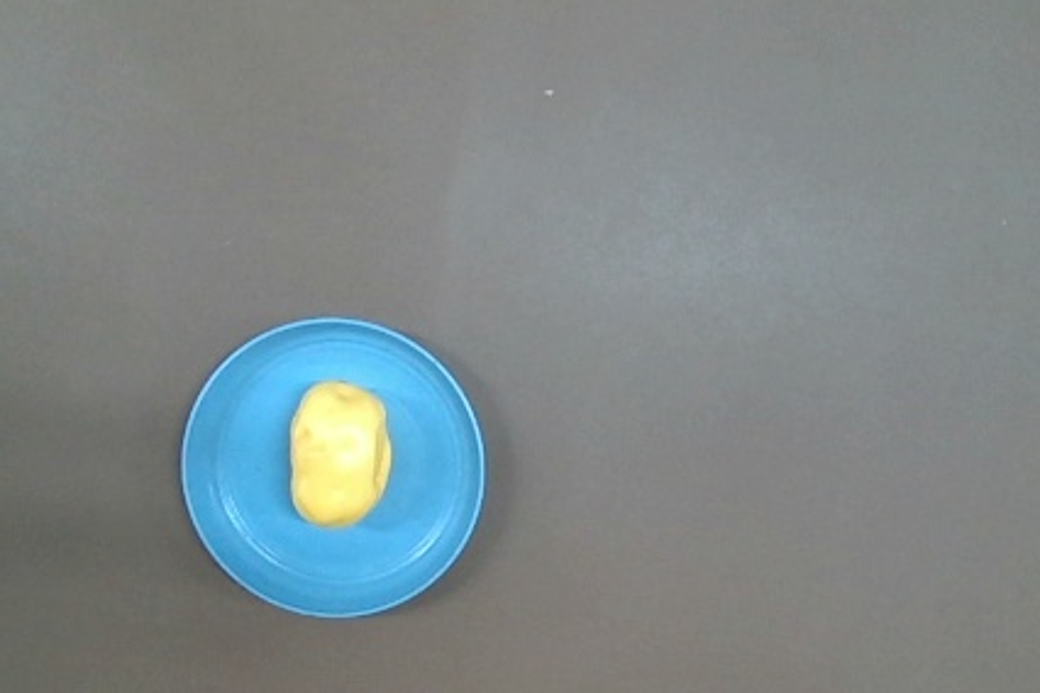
width of the blue plate, in cm?
Answer:
19.6 centimeters.
What's the grasp width for the yellow potato, in cm?
Answer:
6.2 centimeters.
The yellow potato length, in cm?
Answer:
9.0 centimeters.
